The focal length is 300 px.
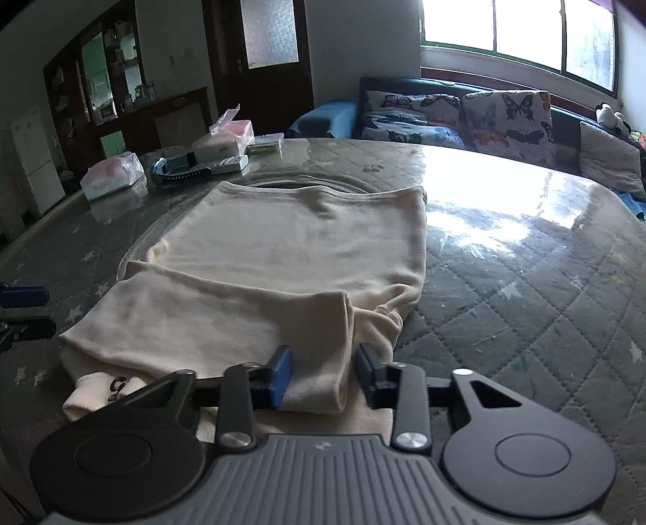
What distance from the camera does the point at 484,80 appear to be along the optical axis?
1.607 m

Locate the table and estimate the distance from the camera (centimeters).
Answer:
(525, 282), 22.0 centimeters

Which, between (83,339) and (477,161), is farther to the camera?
(477,161)

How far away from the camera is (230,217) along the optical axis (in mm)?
339

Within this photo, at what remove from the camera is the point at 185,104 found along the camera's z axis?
197.1 centimetres

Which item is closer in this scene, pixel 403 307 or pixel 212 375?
pixel 212 375

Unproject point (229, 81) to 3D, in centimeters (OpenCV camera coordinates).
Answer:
(-81.0, -171.3, 209.3)

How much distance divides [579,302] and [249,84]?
8.928ft

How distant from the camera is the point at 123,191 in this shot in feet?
1.579

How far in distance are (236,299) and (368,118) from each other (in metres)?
1.740

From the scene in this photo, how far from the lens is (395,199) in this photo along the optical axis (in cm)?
32.4

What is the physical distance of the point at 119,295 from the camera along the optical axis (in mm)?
213

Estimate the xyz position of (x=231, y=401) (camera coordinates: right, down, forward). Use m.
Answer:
(-0.023, 0.031, 0.070)

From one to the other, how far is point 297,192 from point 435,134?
1.435 meters

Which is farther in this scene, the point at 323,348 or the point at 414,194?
the point at 414,194

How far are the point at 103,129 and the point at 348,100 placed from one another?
2.259 metres

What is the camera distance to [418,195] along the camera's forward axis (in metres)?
0.308

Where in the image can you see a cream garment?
[282, 242]

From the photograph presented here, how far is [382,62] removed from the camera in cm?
161.4
